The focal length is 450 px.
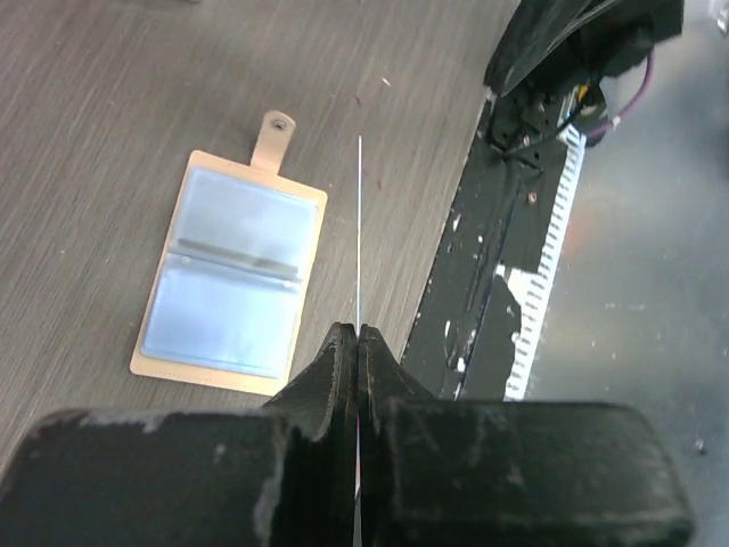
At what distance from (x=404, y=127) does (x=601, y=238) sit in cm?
24.2

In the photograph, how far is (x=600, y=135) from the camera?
0.478 meters

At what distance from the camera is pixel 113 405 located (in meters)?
0.282

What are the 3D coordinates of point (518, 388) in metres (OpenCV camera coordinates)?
(0.138, 0.101, 0.401)

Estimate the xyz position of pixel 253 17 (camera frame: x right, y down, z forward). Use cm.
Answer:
(-8.8, -20.2, 34.6)

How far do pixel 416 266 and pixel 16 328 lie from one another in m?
0.279

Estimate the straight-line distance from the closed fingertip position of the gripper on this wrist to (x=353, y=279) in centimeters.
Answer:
20.6

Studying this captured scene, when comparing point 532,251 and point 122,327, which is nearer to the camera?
point 122,327

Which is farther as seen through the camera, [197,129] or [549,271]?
[549,271]

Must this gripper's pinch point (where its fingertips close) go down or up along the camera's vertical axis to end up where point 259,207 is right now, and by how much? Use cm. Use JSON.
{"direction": "up", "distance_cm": 6.8}

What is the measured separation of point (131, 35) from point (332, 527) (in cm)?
35.7

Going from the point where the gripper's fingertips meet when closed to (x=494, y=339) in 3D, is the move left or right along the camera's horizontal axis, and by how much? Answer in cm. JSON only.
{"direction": "right", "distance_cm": 11.8}

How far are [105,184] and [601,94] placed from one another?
489mm

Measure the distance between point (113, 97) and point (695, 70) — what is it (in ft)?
2.158

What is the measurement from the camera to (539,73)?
42.0 cm

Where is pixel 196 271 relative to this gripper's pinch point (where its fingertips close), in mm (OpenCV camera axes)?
(-112, -21, 155)

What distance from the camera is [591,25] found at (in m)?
0.343

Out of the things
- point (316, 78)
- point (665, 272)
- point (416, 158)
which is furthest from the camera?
point (665, 272)

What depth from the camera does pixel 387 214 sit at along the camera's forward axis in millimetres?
372

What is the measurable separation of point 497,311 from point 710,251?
32.5cm

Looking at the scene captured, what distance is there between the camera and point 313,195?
346 mm

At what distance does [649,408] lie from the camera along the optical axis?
18.11 inches

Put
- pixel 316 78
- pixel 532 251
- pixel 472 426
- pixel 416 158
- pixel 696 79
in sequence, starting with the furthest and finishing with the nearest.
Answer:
pixel 696 79, pixel 532 251, pixel 416 158, pixel 316 78, pixel 472 426

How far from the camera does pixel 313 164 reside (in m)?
0.352

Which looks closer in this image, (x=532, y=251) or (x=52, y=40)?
(x=52, y=40)

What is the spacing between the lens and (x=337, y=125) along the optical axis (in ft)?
1.193

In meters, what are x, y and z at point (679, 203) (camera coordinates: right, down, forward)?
(0.366, -0.085, 0.516)
